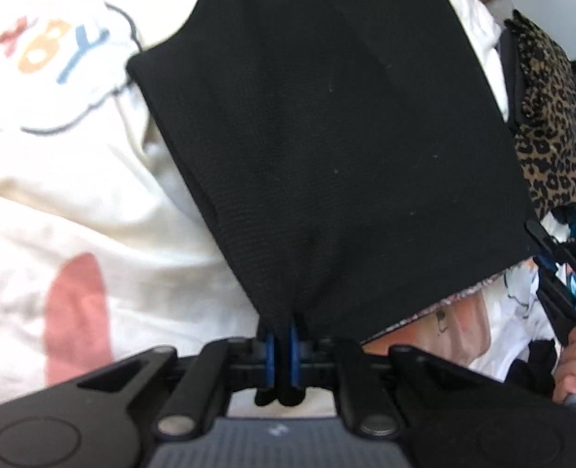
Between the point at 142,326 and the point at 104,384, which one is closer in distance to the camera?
the point at 104,384

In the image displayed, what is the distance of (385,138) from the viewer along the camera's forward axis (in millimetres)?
252

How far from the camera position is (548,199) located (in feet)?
1.28

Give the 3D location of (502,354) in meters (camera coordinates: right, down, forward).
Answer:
(0.267, 0.147, 0.345)

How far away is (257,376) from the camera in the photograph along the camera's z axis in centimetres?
9.4

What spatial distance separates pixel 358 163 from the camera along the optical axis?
23.7cm

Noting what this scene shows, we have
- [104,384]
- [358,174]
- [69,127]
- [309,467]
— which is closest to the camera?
[309,467]

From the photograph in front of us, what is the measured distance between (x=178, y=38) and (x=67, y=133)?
3.91 inches

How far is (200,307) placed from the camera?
19.5 cm

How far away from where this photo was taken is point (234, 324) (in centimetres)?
20.5

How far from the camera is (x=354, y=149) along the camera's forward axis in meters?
0.24

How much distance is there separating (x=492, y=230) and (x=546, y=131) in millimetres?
275

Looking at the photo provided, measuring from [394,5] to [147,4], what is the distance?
0.740 ft

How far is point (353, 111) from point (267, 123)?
7.3 centimetres

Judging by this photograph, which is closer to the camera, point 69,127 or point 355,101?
point 69,127

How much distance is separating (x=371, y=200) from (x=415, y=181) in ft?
0.17

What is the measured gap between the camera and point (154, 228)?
184mm

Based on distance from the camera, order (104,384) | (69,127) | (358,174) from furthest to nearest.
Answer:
(358,174), (69,127), (104,384)

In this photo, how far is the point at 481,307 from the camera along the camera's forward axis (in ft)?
1.05

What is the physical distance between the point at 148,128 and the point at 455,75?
294 mm

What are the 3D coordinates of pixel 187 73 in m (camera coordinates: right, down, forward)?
(-0.062, -0.101, 0.193)

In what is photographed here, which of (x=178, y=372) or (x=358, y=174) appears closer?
(x=178, y=372)

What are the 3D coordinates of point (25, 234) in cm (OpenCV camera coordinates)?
(-13.8, -0.1, 14.3)
